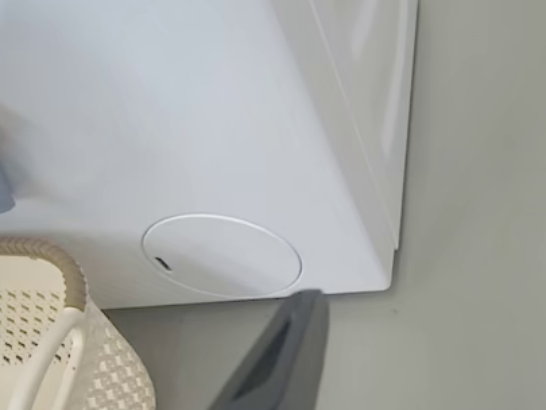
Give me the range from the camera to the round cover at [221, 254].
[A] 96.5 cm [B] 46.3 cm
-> B
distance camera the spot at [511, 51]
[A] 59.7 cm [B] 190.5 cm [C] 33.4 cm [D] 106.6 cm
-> A
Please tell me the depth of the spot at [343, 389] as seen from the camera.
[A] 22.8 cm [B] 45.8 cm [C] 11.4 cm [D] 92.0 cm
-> B
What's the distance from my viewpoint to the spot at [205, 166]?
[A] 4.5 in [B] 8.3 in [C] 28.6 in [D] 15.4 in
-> D
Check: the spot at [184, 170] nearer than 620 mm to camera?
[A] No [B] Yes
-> B
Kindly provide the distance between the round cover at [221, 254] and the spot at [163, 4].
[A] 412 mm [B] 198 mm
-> B
